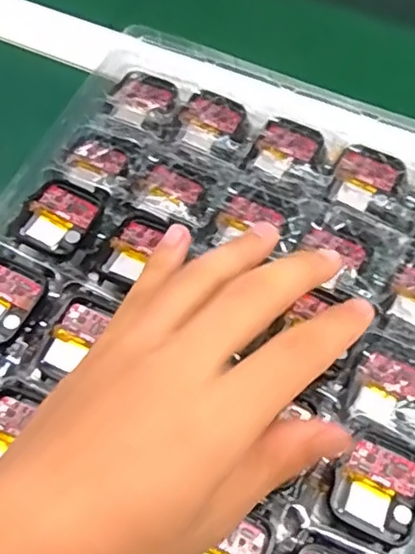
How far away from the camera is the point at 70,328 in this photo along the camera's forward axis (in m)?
0.288

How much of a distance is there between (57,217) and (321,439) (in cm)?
18.8

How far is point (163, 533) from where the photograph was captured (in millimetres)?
186

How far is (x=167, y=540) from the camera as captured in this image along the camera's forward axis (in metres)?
0.187

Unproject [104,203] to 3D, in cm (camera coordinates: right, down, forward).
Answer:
(-5.6, -3.9, 32.8)

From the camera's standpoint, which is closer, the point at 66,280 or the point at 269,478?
the point at 269,478

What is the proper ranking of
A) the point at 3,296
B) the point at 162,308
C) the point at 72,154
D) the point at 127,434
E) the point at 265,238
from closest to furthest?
the point at 127,434, the point at 162,308, the point at 265,238, the point at 3,296, the point at 72,154

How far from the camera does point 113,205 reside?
32.9 centimetres

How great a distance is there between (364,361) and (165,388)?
0.431 feet

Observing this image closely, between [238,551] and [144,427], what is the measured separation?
0.091 m

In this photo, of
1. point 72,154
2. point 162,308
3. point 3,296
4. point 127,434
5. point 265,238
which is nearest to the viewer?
point 127,434

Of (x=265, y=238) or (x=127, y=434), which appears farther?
(x=265, y=238)

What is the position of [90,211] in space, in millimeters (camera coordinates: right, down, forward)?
(-63, -34, 324)

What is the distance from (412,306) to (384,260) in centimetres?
3.0

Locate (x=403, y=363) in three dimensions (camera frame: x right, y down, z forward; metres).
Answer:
(0.094, 0.042, 0.290)

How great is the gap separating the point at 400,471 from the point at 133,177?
20.6 centimetres

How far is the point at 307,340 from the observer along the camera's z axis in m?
0.214

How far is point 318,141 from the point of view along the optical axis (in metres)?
0.361

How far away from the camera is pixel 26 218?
319mm

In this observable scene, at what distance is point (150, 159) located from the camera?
34.8cm

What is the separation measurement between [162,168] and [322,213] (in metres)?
0.094

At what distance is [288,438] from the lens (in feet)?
0.683

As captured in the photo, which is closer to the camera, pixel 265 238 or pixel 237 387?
pixel 237 387
